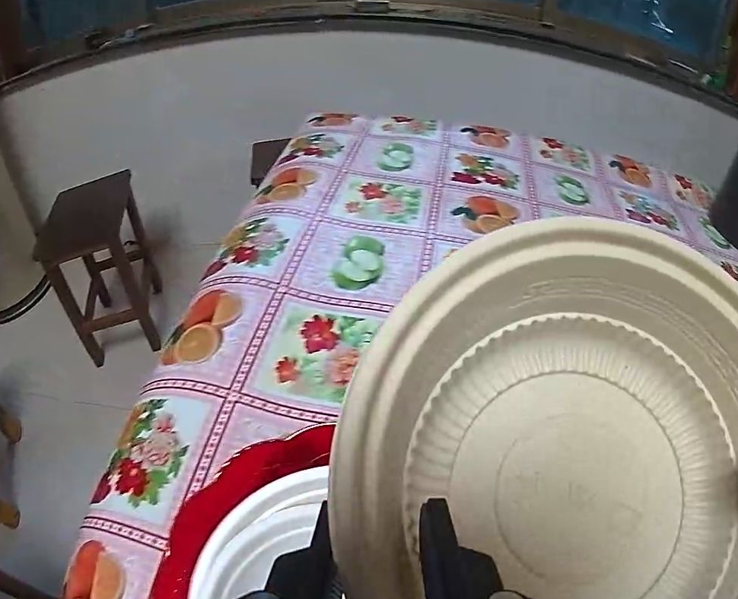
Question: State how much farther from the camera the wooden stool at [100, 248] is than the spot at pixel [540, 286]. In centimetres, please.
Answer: Depth difference is 95.7 cm.

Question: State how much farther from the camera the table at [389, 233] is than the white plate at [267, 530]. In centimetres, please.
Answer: Depth difference is 29.5 cm.

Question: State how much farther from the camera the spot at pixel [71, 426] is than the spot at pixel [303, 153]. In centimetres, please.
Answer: Depth difference is 53.0 cm.

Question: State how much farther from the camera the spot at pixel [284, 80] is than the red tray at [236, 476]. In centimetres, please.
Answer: Depth difference is 107.0 cm.

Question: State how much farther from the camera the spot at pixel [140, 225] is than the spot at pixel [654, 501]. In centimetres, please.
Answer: Depth difference is 130.4 cm.

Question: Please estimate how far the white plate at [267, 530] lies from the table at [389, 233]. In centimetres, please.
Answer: Straight line: 35.4 cm.

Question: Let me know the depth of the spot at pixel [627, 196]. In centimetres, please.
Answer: 61.2 cm or so.

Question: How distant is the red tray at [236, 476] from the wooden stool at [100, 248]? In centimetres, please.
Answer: About 108.1 cm.

